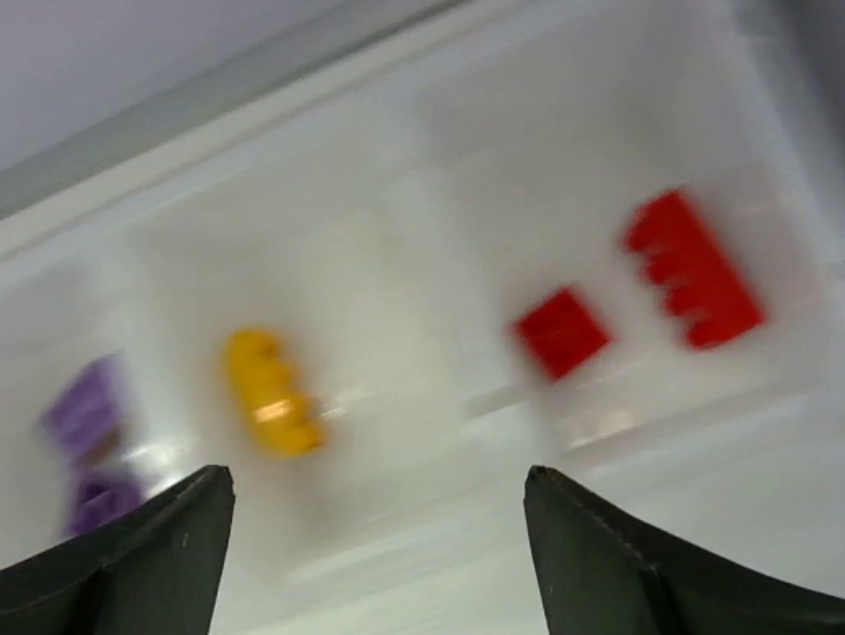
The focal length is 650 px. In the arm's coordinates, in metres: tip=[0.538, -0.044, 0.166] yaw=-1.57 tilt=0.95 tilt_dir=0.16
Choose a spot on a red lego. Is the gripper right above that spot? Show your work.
Red lego: pixel (705, 293)
Spot straight below the gripper: (453, 460)
Gap right in the picture ≈ 0.104 m
Gap up in the picture ≈ 0.066 m
Picture right, in the arm's axes = (cos(yaw), sin(yaw)) = (cos(-1.57), sin(-1.57)) = (0.001, -1.000)
Picture up, in the arm's axes = (-sin(yaw), cos(yaw)) = (1.000, 0.001)
Move = gap right × picture right + gap up × picture up = 0.104 × (0.001, -1.000) + 0.066 × (1.000, 0.001) = (0.066, -0.104) m
Goal = tip + move = (0.538, -0.044) + (0.066, -0.104) = (0.604, -0.148) m
Distance to move = √(0.066² + (-0.104)²) = 0.123 m
Lined up (within 0.02 m)? 0.123 ≥ 0.02, so no
